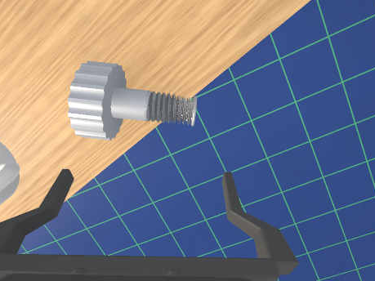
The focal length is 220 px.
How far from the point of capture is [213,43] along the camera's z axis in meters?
0.145

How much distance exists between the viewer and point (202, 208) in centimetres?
20.0

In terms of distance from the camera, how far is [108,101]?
124mm

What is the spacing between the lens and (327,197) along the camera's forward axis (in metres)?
0.192

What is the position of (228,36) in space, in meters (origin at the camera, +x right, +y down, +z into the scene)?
(0.027, -0.071, 0.143)

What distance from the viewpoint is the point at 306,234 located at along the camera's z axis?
208 mm

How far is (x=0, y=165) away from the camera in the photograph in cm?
15.5

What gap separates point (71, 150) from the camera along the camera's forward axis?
0.589ft

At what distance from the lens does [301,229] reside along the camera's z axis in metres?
0.206

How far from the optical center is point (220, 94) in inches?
6.29
